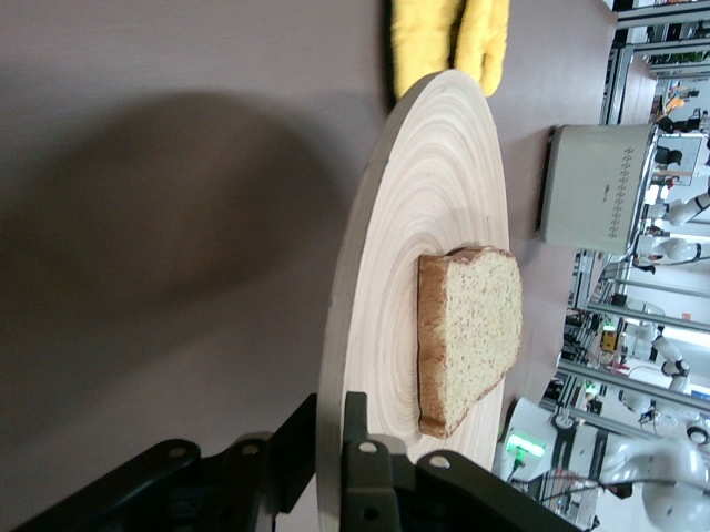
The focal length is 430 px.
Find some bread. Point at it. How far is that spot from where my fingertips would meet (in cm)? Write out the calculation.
Where the fingertips would meet: at (331, 433), depth ≈ 16.4 cm
Bread: at (469, 313), depth ≈ 27.7 cm
Forward = object depth − fingertip depth = 27.7 − 16.4 = 11.3 cm
Right of the fingertips ≈ 8.2 cm
Down from the fingertips ≈ -3.5 cm
Distance = √(forward² + right² + down²) = √(11.3² + 8.2² + (-3.5)²) = 14.4 cm
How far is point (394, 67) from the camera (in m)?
0.358
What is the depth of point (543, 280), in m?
1.079
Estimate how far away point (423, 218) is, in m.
0.246
